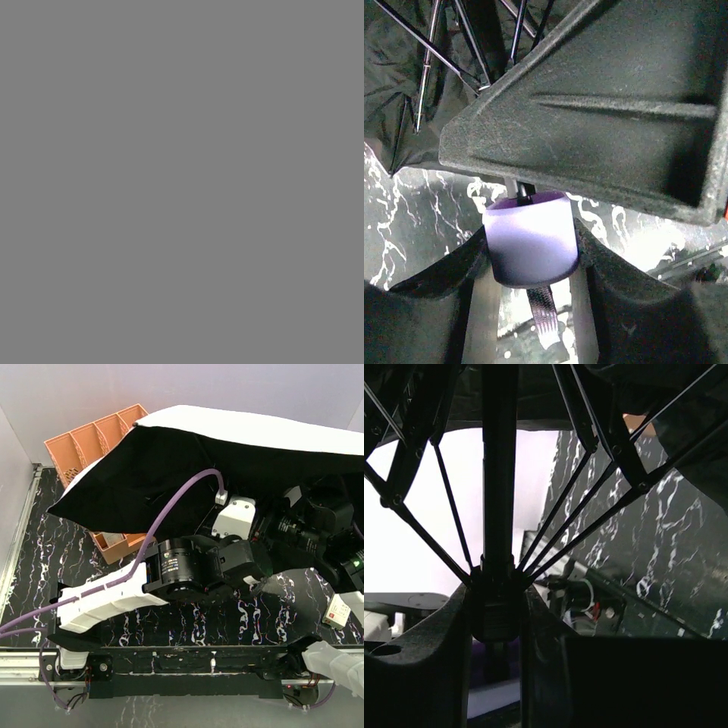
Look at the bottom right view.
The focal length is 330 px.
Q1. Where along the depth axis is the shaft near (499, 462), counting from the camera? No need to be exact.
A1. ~11 centimeters

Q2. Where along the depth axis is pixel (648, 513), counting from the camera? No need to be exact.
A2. ~57 centimeters

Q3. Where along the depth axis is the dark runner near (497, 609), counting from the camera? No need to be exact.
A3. ~13 centimeters

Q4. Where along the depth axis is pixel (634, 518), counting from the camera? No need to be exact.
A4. ~60 centimeters

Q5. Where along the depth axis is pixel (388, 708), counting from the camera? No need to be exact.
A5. ~5 centimeters

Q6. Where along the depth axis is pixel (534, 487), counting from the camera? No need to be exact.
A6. ~90 centimeters

